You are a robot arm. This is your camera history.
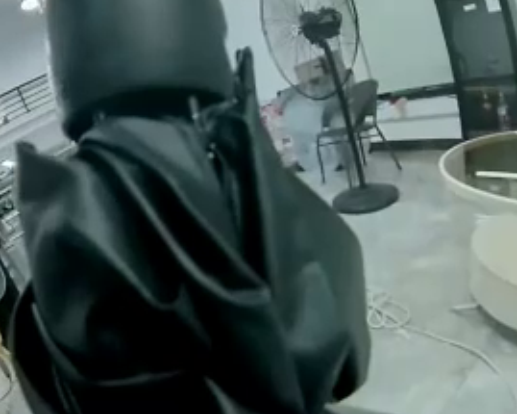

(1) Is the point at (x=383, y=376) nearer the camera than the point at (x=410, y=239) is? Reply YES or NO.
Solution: YES
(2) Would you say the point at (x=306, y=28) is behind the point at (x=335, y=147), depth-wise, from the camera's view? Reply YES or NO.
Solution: NO
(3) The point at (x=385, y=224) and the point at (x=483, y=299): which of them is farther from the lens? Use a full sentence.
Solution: Ranking the point at (x=385, y=224) and the point at (x=483, y=299) by depth, the farther comes out as the point at (x=385, y=224).
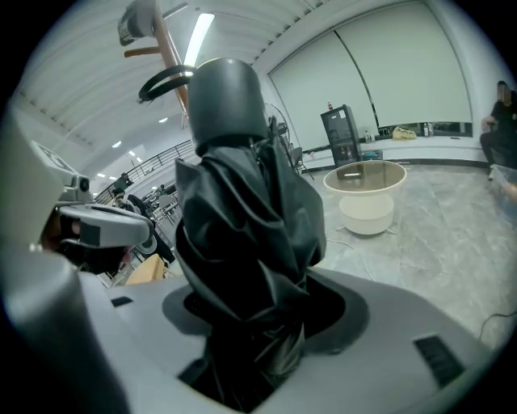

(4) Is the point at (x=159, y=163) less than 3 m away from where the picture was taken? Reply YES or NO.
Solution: NO
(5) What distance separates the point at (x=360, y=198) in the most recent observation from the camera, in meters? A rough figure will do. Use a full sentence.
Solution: The z-distance from the camera to the point at (x=360, y=198) in the most recent observation is 0.6 m.
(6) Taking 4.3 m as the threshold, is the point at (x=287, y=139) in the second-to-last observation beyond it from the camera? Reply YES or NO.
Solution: NO
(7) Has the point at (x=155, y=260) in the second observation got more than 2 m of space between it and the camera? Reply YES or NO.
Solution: NO
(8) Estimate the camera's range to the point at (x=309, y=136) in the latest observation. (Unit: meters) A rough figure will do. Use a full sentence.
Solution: The point at (x=309, y=136) in the latest observation is at a depth of 2.5 m.
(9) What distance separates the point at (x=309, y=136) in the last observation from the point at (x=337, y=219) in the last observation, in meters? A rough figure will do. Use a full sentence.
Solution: From the point at (x=309, y=136) in the last observation to the point at (x=337, y=219) in the last observation it is 2.2 m.
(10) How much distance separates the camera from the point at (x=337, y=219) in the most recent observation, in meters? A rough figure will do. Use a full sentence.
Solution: The z-distance from the camera to the point at (x=337, y=219) in the most recent observation is 1.1 m.
